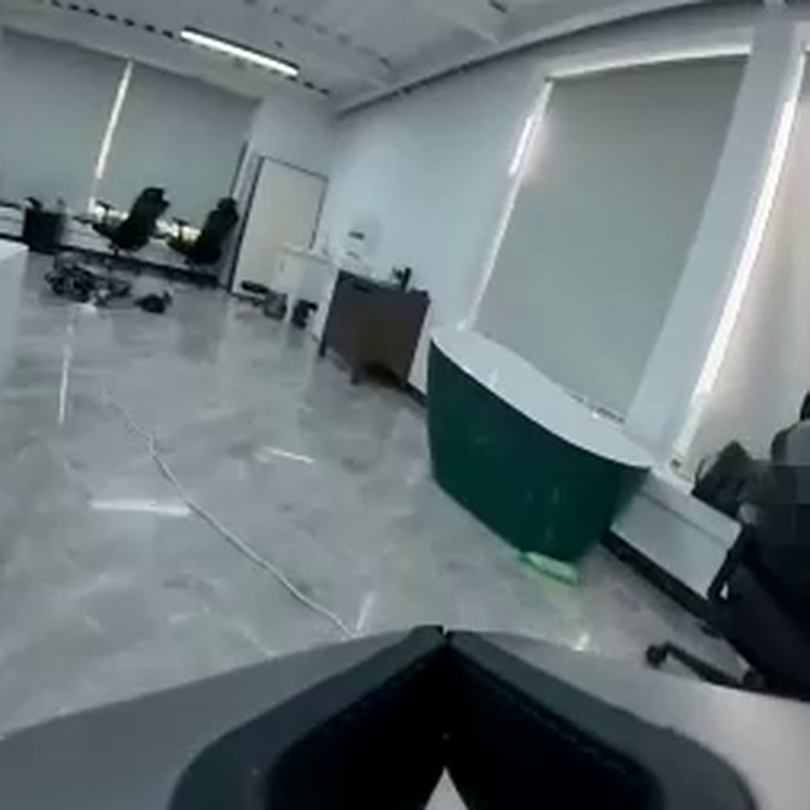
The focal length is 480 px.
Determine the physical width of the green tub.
3.3 feet
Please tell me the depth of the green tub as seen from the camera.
5.7 feet
